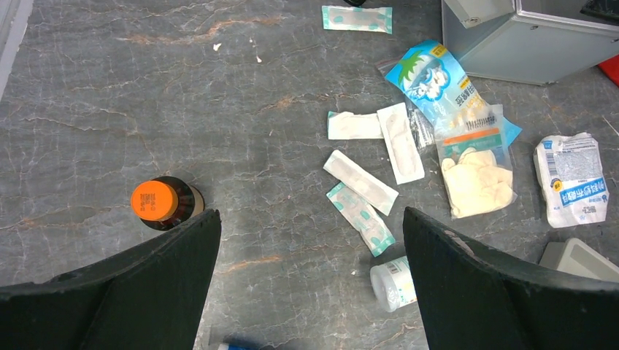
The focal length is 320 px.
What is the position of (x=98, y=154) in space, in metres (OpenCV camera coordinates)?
(-0.214, -0.021, 0.309)

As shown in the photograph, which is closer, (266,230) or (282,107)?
(266,230)

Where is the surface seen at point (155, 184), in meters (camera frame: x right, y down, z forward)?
(-0.113, 0.006, 0.223)

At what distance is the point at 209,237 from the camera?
0.437 ft

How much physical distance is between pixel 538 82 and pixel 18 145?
59.4 centimetres

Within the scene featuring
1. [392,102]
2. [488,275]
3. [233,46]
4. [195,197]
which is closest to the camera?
[488,275]

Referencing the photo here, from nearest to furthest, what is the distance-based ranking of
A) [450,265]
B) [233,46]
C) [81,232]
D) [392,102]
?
1. [450,265]
2. [81,232]
3. [233,46]
4. [392,102]

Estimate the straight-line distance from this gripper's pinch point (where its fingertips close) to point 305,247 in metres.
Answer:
0.192

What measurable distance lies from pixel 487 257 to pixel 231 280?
276 millimetres

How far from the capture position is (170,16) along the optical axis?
342mm

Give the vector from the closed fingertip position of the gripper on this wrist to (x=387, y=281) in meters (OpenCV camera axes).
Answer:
(0.071, 0.083, 0.152)

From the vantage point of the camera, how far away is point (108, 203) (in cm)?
30.5

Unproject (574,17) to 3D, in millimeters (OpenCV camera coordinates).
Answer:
(270, -165, 325)

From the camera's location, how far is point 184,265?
0.107m

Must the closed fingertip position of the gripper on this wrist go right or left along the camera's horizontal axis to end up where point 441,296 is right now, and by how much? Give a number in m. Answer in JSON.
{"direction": "right", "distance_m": 0.044}

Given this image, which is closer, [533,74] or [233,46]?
[233,46]

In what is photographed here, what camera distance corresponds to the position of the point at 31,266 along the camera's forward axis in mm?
286

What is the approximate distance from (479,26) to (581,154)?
0.716ft

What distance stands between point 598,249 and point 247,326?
440 millimetres

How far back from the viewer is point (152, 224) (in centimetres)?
24.4

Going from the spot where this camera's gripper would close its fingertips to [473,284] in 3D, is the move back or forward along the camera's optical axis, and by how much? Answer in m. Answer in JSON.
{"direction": "back", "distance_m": 0.066}

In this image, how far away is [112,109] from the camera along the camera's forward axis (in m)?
0.318

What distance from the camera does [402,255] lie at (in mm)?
351

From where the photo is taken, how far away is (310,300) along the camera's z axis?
326 mm

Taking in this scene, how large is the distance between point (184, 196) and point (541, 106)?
44.9 centimetres

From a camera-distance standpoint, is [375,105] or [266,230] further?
[375,105]

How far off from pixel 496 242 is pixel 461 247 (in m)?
0.334
